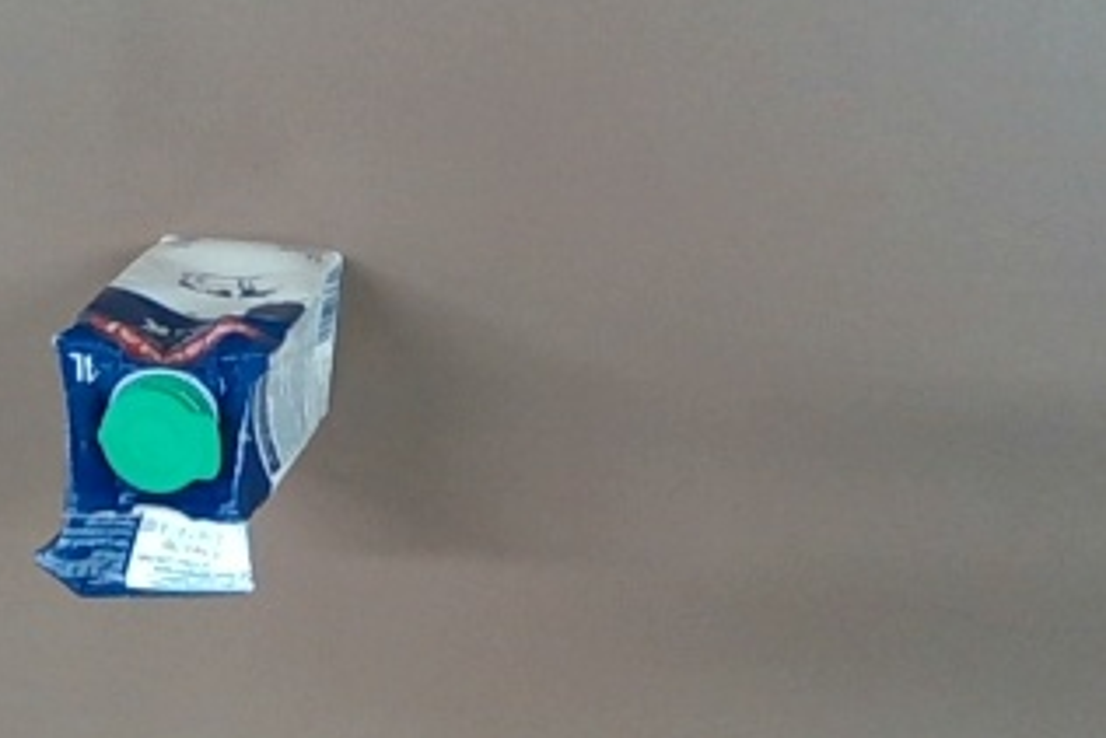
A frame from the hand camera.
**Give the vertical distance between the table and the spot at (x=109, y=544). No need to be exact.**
It's 20 cm up.

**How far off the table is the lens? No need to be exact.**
It's 55 cm up.

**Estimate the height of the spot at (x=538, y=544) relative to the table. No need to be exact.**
It's 0 cm up.

